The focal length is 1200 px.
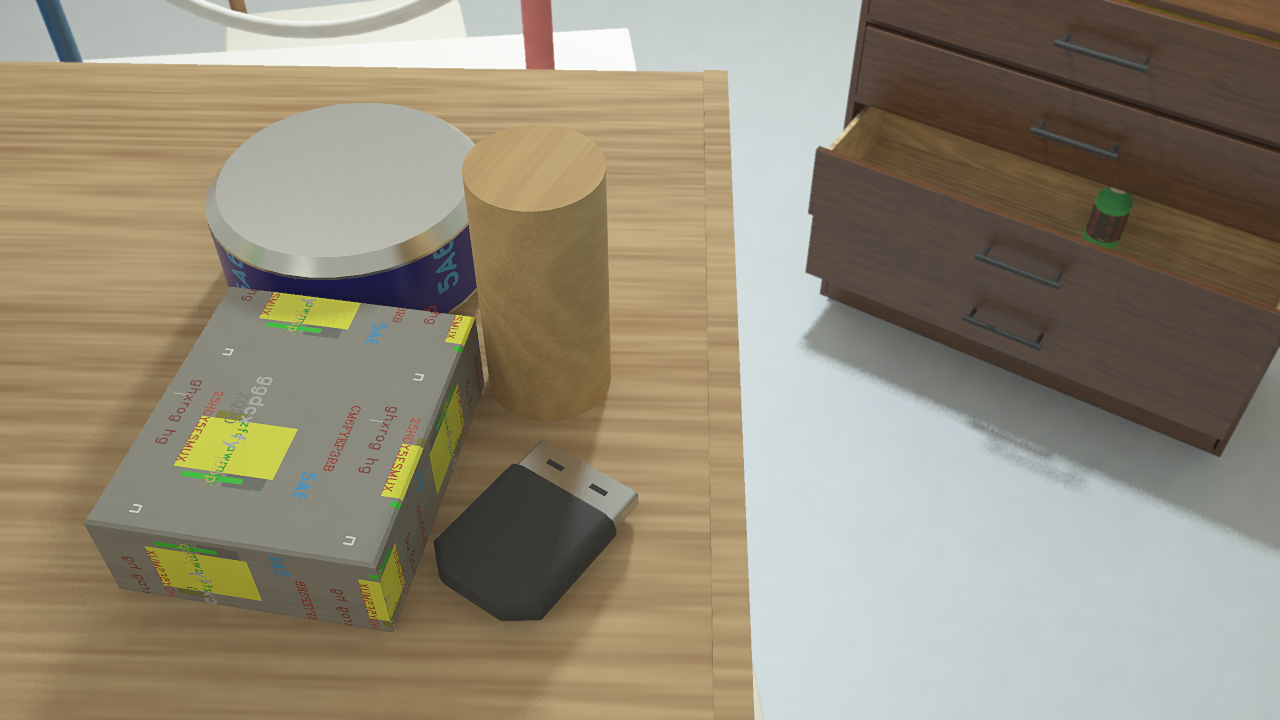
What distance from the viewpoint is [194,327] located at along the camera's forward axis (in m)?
0.37

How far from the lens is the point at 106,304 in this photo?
37.6cm

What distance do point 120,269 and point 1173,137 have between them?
172.6 centimetres

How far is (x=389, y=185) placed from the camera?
36.1cm

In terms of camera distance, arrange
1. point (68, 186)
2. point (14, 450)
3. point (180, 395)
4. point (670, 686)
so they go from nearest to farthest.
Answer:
point (670, 686) → point (180, 395) → point (14, 450) → point (68, 186)

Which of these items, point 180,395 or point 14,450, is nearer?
point 180,395

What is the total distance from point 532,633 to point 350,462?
6.1cm

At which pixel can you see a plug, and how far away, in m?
(532, 534), 0.303 m

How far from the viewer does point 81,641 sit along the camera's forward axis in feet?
0.96

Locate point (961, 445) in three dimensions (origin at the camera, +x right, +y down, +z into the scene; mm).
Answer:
(571, 152, 2135)

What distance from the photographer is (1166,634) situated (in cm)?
186.7

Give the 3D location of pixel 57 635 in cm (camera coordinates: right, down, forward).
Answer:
(-14.2, 6.7, 29.3)

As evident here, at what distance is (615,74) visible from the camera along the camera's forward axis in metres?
0.47

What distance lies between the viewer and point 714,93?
1.499ft

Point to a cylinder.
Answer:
[541, 268]

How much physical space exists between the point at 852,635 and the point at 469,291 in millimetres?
1608

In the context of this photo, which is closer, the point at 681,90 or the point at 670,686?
the point at 670,686

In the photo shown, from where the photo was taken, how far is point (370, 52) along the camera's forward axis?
52.22 inches

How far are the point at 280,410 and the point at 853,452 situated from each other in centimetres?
188.4
